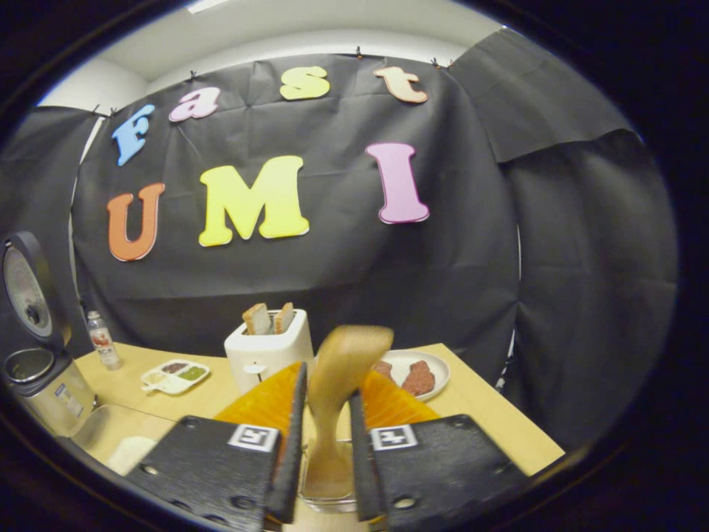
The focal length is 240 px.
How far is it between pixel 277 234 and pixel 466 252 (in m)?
0.597

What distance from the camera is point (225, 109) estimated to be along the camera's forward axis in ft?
2.036

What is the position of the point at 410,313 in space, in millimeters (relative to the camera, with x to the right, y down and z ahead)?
(178, 165, 709)

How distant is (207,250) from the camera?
2.038 feet

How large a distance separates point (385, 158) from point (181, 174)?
69.1 centimetres

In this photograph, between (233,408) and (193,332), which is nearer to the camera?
(233,408)

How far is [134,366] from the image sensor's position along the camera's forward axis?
1.223 ft

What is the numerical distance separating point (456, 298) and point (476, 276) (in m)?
0.110

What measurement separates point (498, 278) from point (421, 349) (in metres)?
0.409

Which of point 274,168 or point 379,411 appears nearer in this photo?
point 379,411

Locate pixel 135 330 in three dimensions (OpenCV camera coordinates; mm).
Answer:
(-783, 267, 550)

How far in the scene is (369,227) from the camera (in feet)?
2.216

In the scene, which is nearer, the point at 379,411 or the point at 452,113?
the point at 379,411

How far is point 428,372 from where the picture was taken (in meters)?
0.421

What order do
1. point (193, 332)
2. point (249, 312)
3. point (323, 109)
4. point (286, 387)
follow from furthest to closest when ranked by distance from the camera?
point (323, 109)
point (193, 332)
point (249, 312)
point (286, 387)

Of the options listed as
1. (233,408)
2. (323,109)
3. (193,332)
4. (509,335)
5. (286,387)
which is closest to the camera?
(233,408)

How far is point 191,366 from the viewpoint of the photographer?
0.444 m

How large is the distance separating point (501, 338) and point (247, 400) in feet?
3.109

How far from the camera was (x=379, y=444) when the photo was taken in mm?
56

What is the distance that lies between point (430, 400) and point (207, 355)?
67.1 centimetres

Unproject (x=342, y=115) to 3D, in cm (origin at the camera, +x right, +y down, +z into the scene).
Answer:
(-2.2, -60.3, 68.1)

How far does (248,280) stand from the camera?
63.9 centimetres

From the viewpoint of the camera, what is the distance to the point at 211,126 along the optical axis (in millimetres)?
616
